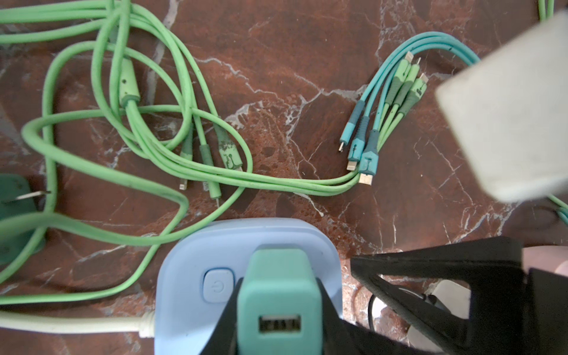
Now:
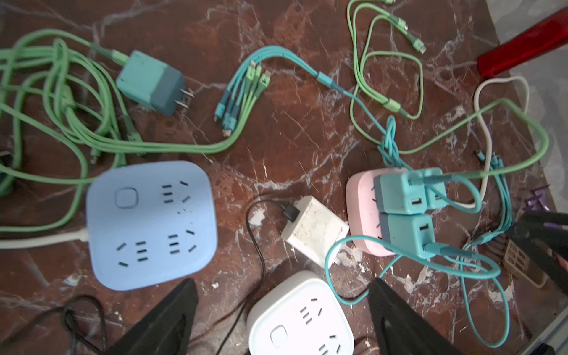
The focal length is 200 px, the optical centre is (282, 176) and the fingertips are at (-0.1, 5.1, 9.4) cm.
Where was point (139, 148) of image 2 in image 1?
[233, 179]
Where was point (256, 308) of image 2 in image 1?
out of view
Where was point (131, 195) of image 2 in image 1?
[225, 283]
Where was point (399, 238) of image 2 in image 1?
out of view
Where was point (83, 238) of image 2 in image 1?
[145, 333]
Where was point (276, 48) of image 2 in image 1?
[440, 35]
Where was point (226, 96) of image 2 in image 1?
[358, 111]
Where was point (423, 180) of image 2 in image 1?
out of view
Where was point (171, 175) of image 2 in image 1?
[283, 245]
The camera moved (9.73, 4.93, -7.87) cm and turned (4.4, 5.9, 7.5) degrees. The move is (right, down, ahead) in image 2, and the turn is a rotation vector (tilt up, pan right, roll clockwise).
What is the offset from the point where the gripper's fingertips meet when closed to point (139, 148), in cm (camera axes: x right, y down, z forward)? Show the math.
In image 1: (233, 179)
Lens distortion: small
With the camera's turn undone = (233, 179) rotated by (-4.4, -5.9, -7.5) degrees = (212, 203)
Disparity in x = 212 - 139 = 73 px
Pixels from centre = 212 - 282 = -70 px
Depth = (focal length * move right - pixels from centre * move ahead) / disparity = (200 * 9.73 - (-70) * (-7.87)) / 73 = (1946 - 550.9) / 73 = 1395.1 / 73 = 19.1 cm
Right of the camera = (x - centre x) * depth / focal length = (139 - 282) * 19.1 / 200 = -13.7 cm
Down from the camera = (y - centre y) * depth / focal length = (148 - 176) * 19.1 / 200 = -2.7 cm
Offset = (right, down, depth) - fingertips = (-13.7, -2.7, 19.1) - (-0.1, 5.1, 9.4) = (-13.6, -7.8, 9.7) cm
Is that point where the fingertips would close? no
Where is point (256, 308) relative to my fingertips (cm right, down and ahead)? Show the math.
In image 1: out of view, so can't triangulate
Estimated depth: about 20.7 cm
Right of the camera: about -2.7 cm
Down from the camera: about 12.8 cm
Offset = (right, down, depth) - fingertips = (-2.7, 12.8, 20.7) - (-0.1, 5.1, 9.4) = (-2.6, 7.7, 11.3) cm
Is that point where the fingertips would close? no
